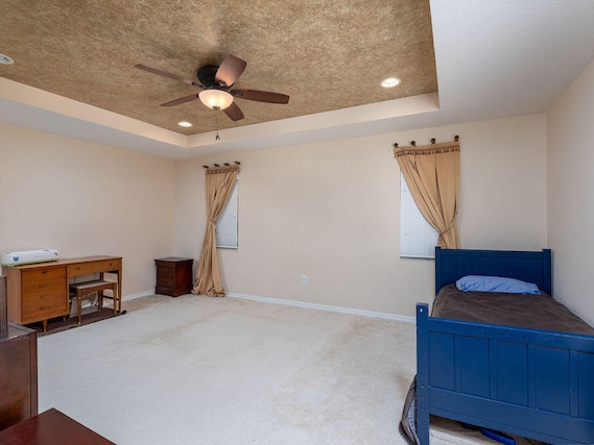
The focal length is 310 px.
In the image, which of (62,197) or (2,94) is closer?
(2,94)

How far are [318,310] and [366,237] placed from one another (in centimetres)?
127

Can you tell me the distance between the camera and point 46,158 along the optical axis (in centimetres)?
405

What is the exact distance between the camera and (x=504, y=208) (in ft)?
11.1

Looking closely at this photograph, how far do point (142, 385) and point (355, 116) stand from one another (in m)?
3.37

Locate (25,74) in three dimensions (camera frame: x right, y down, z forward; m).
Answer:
(-2.49, -1.36, 2.87)

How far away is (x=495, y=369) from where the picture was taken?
1.52 m

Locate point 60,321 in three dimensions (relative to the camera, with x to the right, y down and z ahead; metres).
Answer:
(-2.97, 1.24, 3.92)

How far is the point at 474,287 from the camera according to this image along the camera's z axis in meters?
2.98

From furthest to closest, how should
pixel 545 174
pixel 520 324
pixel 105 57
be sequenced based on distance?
pixel 545 174, pixel 105 57, pixel 520 324

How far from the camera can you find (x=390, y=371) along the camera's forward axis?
256cm

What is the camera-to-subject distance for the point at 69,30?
224cm

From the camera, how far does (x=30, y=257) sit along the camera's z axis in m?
3.63

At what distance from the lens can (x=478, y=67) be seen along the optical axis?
2.28 m

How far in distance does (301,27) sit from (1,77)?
2.90 metres

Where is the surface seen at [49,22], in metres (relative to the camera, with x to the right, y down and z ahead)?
(-1.70, -1.38, 2.15)

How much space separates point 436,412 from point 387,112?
2.92 metres

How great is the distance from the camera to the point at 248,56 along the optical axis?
8.37 feet

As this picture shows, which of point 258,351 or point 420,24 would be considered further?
point 258,351

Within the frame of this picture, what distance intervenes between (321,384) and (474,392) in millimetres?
1157

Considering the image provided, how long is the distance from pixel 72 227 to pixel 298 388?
3.88m

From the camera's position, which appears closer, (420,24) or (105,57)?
(420,24)

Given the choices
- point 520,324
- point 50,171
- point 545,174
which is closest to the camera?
point 520,324
